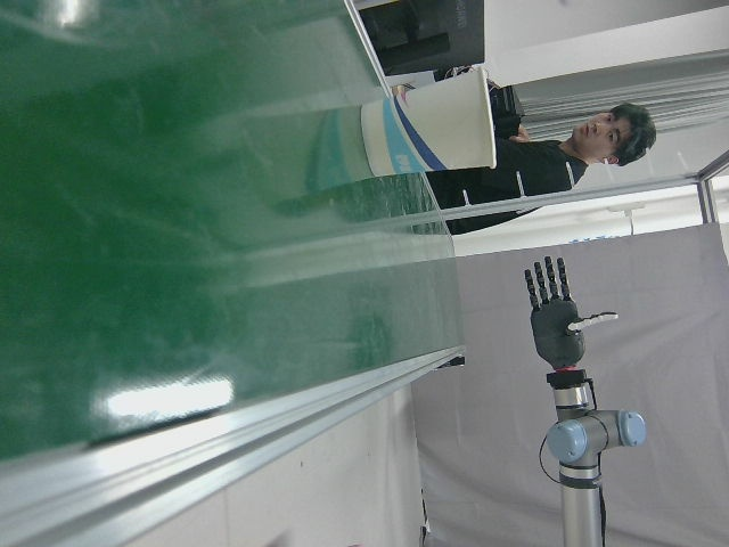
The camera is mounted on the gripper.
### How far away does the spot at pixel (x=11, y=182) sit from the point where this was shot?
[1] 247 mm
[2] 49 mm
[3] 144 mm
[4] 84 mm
[4]

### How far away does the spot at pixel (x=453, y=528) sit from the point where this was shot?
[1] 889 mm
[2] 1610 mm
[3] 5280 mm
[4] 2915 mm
[2]

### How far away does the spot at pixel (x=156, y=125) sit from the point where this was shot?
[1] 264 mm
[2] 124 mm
[2]

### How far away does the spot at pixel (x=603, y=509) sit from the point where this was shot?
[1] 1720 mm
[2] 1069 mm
[2]

